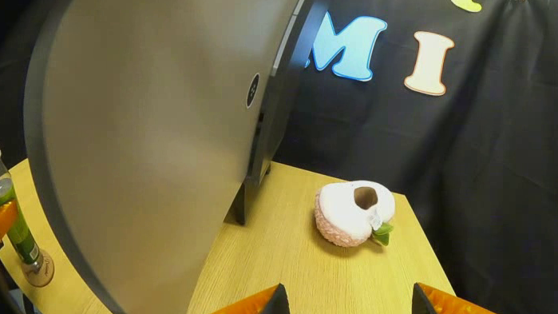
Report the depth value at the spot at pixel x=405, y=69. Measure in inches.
Approximately 27.1 inches.

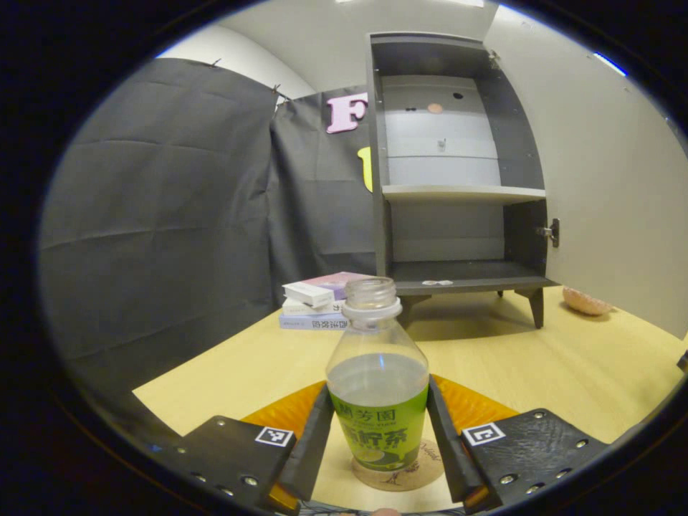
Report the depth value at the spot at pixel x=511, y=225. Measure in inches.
Approximately 20.5 inches.

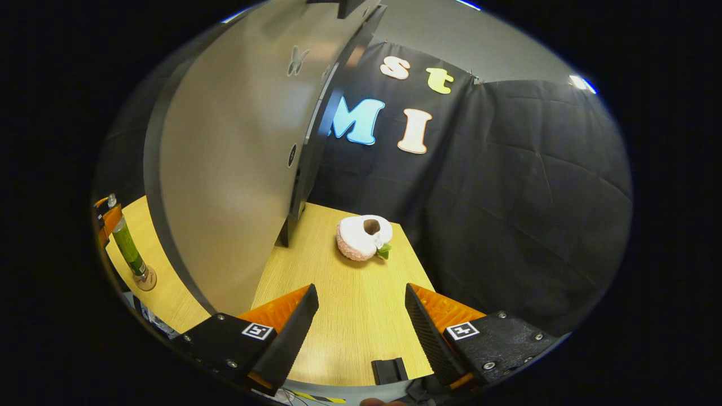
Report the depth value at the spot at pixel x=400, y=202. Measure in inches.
Approximately 31.4 inches.

